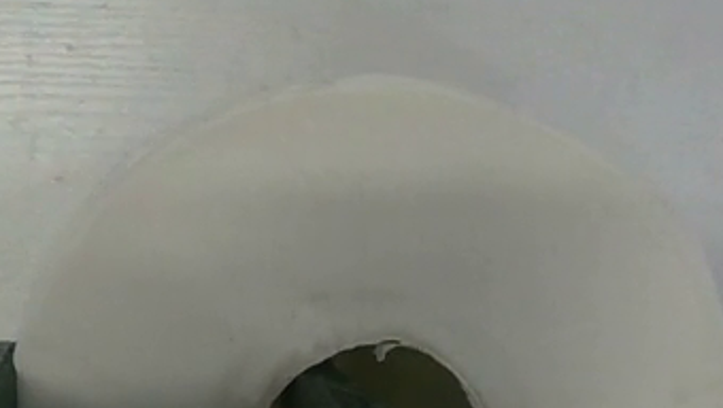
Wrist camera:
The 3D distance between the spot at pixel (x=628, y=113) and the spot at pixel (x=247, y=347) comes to 0.159m.
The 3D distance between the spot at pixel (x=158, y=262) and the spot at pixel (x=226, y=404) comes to 0.022m.
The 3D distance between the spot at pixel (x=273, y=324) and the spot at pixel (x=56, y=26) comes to 0.127m.
